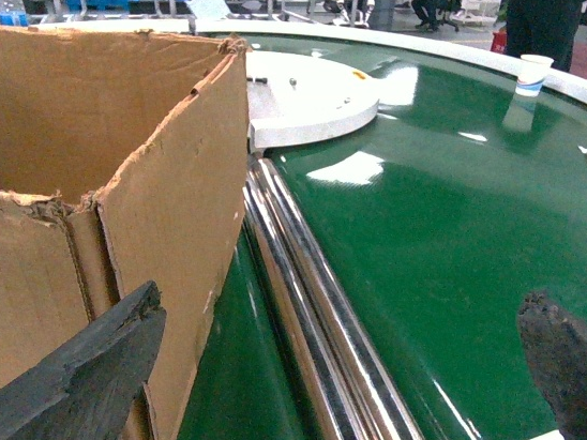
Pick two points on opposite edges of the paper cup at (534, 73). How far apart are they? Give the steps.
True size ~ 9.6 cm
Endpoints: (531, 96), (537, 54)
Apparent size = sqrt((537 - 531)**2 + (96 - 54)**2) = 42 px
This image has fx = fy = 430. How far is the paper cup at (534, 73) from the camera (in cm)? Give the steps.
Depth = focal length * true size / apparent size = 430 * 9.6 / 42 = 98.3 cm
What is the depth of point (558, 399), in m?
0.087
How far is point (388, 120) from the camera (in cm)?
85.0
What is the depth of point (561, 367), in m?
0.085
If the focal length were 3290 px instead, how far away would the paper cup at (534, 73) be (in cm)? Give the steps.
Depth = focal length * true size / apparent size = 3290 * 9.6 / 42 = 752.0 cm
